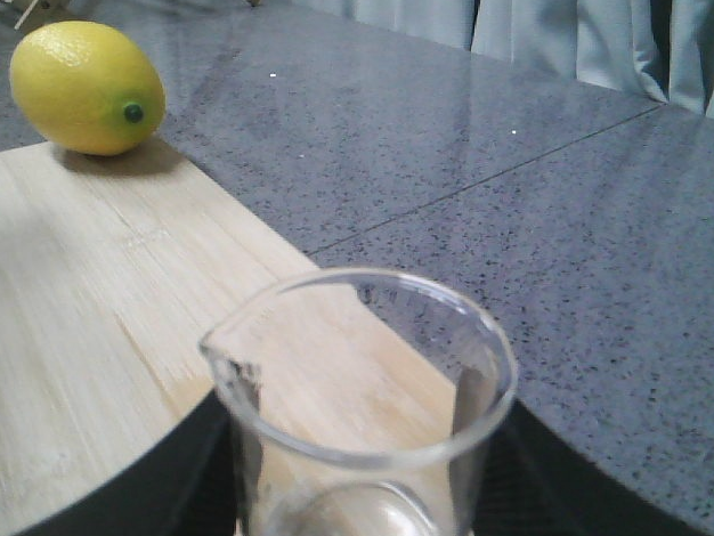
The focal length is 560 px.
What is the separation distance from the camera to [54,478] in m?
0.143

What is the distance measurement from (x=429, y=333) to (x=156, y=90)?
0.229 metres

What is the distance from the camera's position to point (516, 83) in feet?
1.527

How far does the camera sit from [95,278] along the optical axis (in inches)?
8.37

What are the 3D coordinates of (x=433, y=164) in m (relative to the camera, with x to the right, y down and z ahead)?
(0.047, -0.063, 0.338)

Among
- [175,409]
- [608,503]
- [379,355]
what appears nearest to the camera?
[608,503]

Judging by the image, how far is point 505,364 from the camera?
9.2 centimetres

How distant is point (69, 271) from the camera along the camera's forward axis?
0.216 m

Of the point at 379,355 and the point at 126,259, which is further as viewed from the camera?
the point at 126,259

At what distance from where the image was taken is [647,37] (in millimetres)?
409

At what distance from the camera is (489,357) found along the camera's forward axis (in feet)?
0.318

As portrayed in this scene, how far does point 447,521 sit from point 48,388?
132mm

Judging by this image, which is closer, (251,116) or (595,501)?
(595,501)

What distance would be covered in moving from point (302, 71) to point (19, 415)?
404 mm

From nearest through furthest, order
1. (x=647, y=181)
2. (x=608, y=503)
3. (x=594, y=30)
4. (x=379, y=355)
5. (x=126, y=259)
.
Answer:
(x=608, y=503)
(x=379, y=355)
(x=126, y=259)
(x=647, y=181)
(x=594, y=30)

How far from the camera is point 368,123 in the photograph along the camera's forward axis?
0.394 m

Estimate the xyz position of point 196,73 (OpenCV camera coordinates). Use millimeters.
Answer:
(-140, -170, 490)

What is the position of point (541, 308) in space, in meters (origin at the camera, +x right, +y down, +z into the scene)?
(0.074, 0.016, 0.226)

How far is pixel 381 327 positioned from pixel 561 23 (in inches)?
17.88

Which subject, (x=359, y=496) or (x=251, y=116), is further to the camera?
(x=251, y=116)

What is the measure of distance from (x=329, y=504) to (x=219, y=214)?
0.184m

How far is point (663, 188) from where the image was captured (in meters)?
0.312
